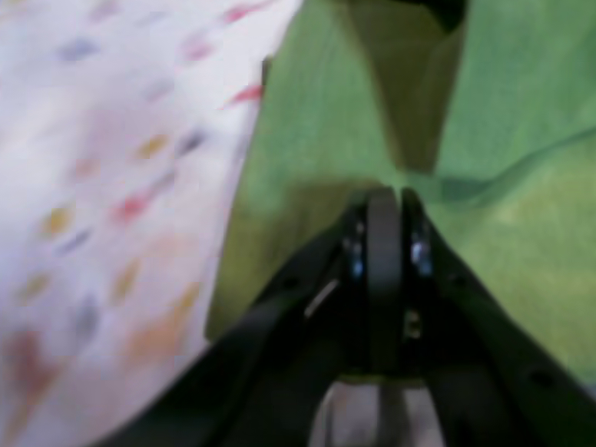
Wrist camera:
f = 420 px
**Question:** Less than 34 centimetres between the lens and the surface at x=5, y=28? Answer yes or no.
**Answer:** Yes.

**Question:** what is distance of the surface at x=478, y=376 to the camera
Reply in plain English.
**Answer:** Close to 6.6 centimetres.

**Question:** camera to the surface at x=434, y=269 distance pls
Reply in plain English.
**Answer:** Maybe 8.9 centimetres.

